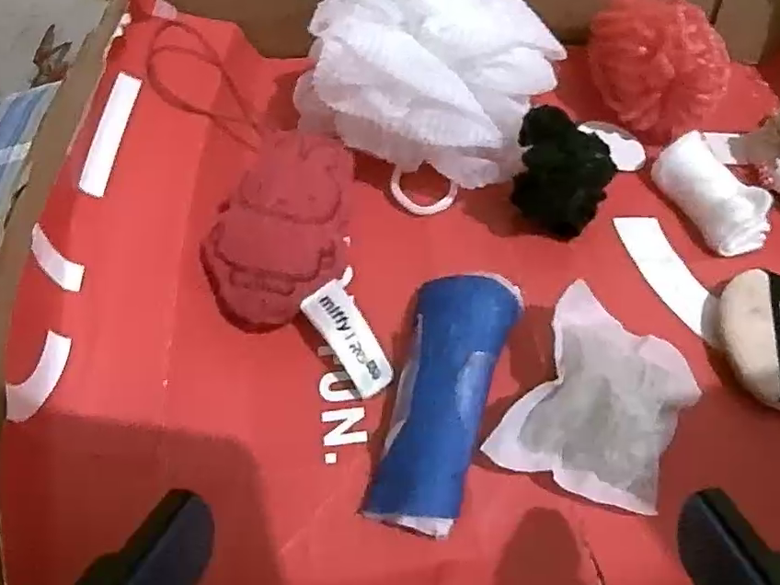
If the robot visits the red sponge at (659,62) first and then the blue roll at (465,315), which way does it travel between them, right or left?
left
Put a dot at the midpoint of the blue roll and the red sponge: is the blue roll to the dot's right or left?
left
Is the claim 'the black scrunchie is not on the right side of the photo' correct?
no
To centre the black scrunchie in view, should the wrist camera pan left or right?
right
